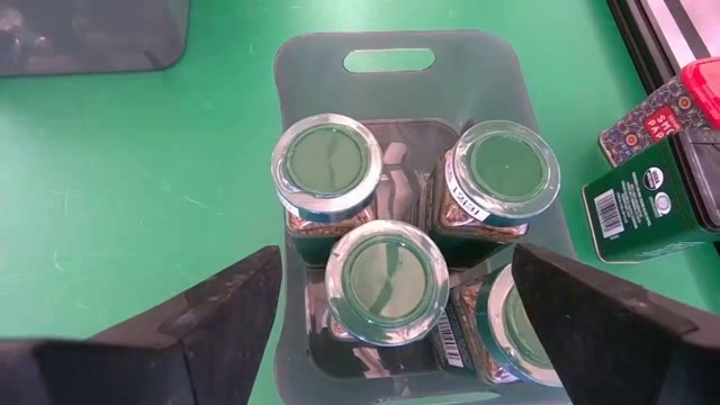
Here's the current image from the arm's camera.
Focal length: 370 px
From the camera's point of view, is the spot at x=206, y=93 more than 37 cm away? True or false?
False
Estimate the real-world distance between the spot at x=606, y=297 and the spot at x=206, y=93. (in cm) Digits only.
29.4
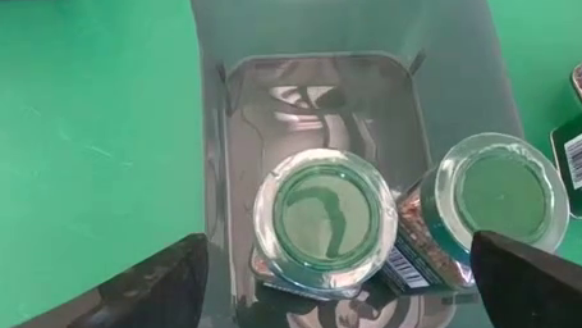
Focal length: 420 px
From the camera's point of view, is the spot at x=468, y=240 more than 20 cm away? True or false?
False
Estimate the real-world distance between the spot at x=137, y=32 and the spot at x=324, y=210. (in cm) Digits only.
21.5
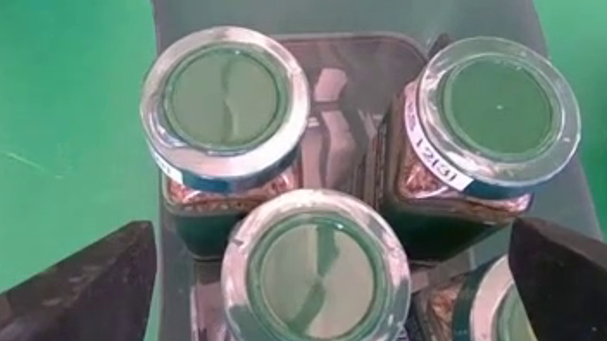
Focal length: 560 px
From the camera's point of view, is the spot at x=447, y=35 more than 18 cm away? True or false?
True
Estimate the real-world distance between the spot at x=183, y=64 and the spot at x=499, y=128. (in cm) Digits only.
8.6
